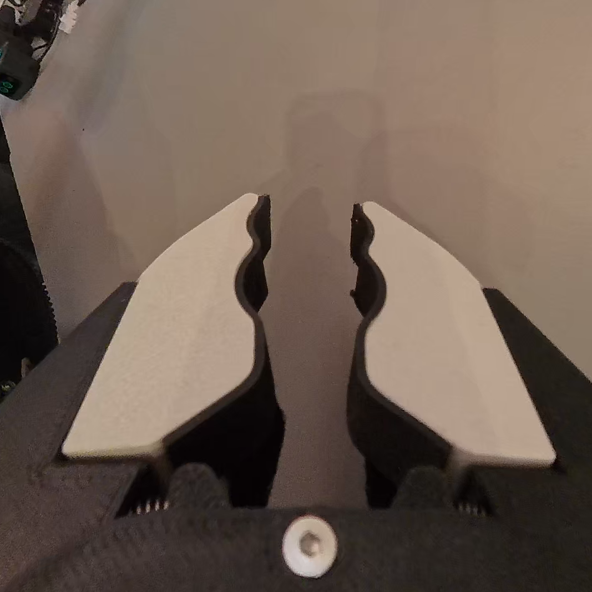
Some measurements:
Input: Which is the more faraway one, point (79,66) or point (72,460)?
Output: point (79,66)
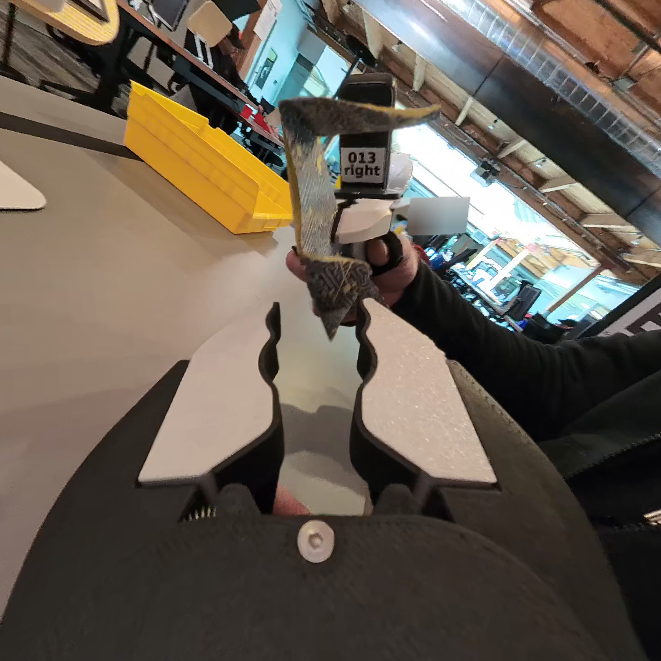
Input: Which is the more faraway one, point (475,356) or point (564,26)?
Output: point (564,26)
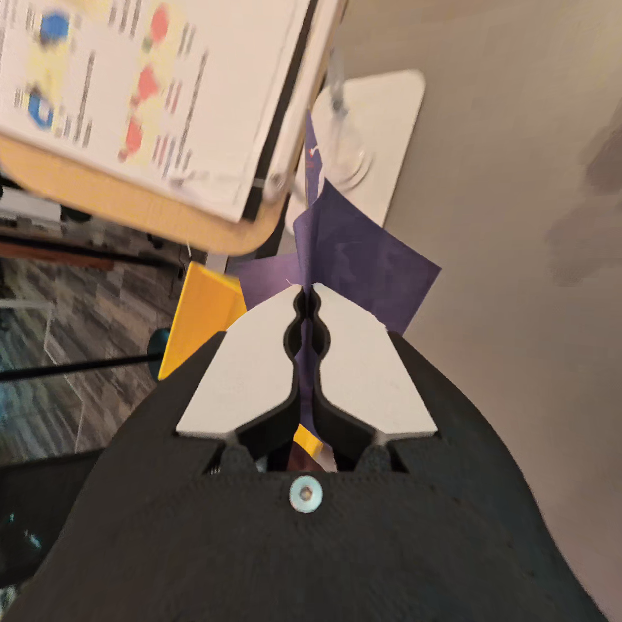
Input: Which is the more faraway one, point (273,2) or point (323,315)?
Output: point (273,2)
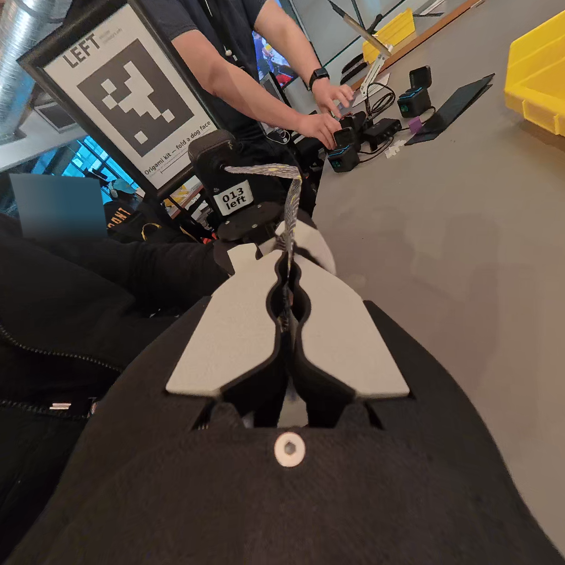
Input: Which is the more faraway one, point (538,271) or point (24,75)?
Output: point (24,75)
